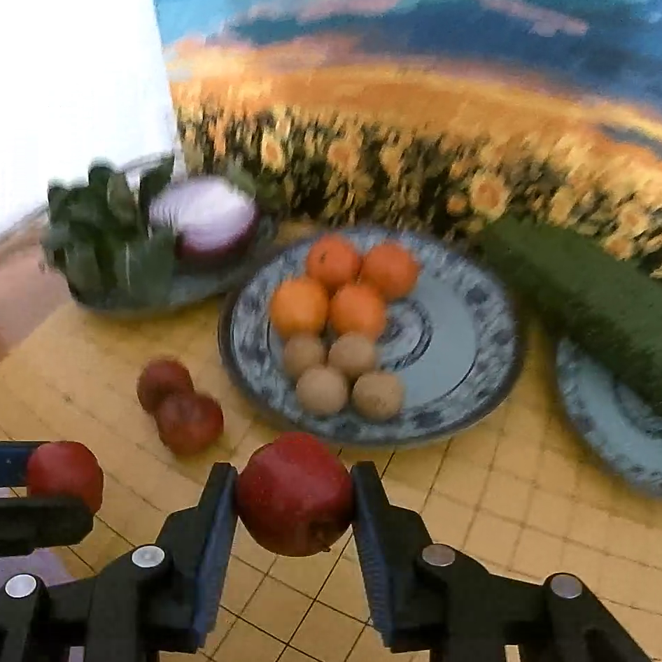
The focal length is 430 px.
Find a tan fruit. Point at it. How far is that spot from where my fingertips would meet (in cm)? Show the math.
Where the fingertips would meet: pixel (300, 482), depth: about 12.9 cm
Tan fruit: pixel (378, 391), depth: about 19.1 cm
Ahead = object depth - fingertip depth = 19.1 - 12.9 = 6.2 cm
Right of the fingertips: about 3.6 cm
Down from the fingertips: about -2.4 cm
Total distance = sqrt(ahead^2 + right^2 + down^2) = sqrt(6.2^2 + 3.6^2 + (-2.4)^2) = 7.6 cm
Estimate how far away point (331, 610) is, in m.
0.153
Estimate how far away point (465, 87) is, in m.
0.213
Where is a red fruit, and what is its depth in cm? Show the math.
Position in the image: (293, 486)
Opposite edges: (252, 455), (336, 539)
Span in the image = sqrt((336 - 252)^2 + (539 - 455)^2) = 119 px
Physical span: about 3.0 cm
Distance = focal length * physical span / span in the image = 430 * 3.0 / 119 = 10.8 cm
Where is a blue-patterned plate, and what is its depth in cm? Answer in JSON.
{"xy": [453, 341], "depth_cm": 23.2}
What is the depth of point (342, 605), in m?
0.154
